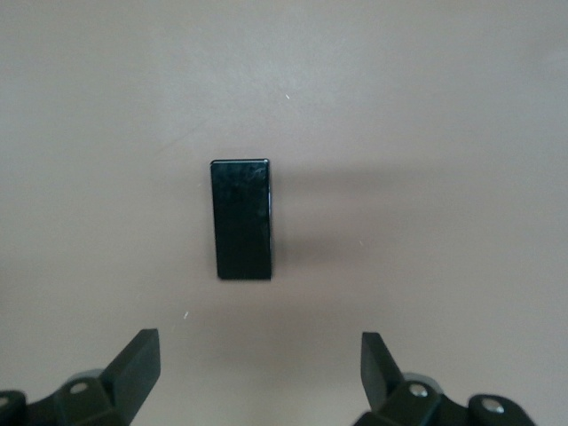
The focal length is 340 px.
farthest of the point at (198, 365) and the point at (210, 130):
the point at (198, 365)
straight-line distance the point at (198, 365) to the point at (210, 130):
33 centimeters
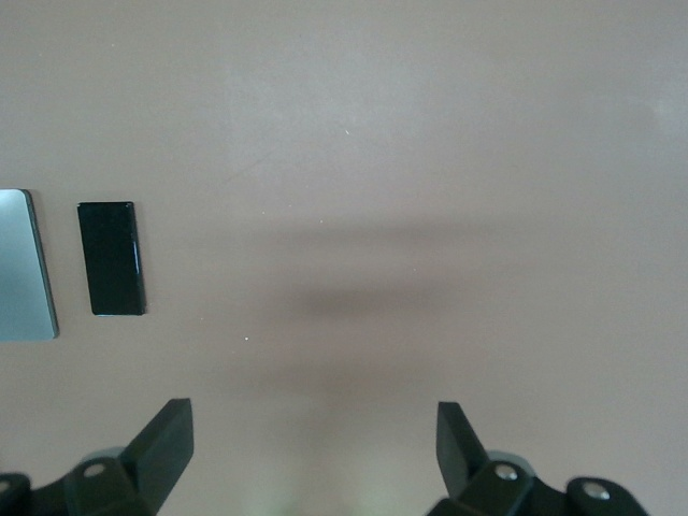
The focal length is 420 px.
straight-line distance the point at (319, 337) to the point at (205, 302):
17 centimeters
